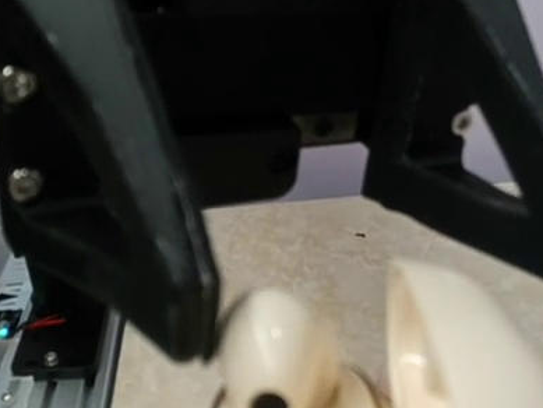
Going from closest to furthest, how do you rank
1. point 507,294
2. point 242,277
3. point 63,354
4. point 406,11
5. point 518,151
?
1. point 518,151
2. point 406,11
3. point 63,354
4. point 507,294
5. point 242,277

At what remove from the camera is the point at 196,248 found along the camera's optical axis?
8.6 centimetres

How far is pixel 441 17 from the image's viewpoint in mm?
138

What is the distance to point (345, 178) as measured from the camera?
0.82 m

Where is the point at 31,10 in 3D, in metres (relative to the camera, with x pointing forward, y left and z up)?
(0.104, 0.037, 0.030)

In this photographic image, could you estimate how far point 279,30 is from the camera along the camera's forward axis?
0.15m

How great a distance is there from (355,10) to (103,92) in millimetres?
75

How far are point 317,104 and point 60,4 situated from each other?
0.08m

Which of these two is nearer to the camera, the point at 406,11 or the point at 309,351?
the point at 309,351

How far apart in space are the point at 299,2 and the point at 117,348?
47.6 cm

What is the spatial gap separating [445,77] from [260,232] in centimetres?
58.4

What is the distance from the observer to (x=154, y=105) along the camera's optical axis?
9.8 cm

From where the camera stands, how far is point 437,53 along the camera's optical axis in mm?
147

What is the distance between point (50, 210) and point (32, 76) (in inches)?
1.10

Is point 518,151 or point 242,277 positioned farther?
point 242,277

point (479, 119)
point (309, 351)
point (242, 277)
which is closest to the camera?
point (309, 351)

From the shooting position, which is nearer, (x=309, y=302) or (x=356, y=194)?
(x=309, y=302)

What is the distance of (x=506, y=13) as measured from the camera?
0.428ft

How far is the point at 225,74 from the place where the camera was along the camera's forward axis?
0.518 ft

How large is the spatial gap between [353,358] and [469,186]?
1.368 feet

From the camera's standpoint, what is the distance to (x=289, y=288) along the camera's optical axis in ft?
2.08

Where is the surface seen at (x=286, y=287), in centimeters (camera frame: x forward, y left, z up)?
(63.6, -1.4, -7.4)

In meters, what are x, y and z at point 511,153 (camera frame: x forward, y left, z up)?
(0.125, -0.043, 0.009)
